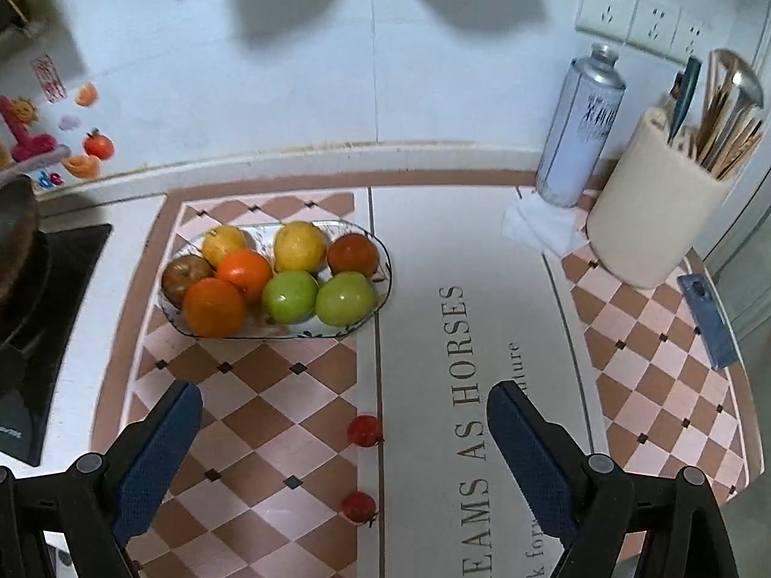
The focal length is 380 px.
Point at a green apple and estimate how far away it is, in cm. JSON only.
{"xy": [289, 292], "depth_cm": 37.9}
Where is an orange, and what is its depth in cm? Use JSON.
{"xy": [215, 309], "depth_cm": 35.6}
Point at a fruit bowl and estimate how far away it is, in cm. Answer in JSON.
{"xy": [259, 326], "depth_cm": 41.5}
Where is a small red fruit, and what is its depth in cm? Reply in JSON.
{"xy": [364, 430], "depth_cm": 32.7}
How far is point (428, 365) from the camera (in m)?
0.382
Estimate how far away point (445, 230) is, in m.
0.484
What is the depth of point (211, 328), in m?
0.361
